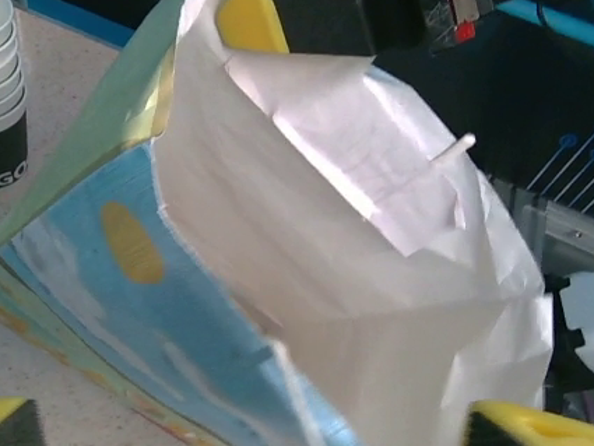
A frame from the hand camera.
How far away from the viewer does pixel (157, 120) sit?
Approximately 15.3 centimetres.

How far does the camera sit from pixel (333, 249)?
29.7 centimetres from the camera.

What is the distance between the camera and pixel (442, 346)?
27.9 centimetres, roughly.

Is pixel (559, 169) or pixel (108, 151) the nearer one?
It looks like pixel (108, 151) is nearer.

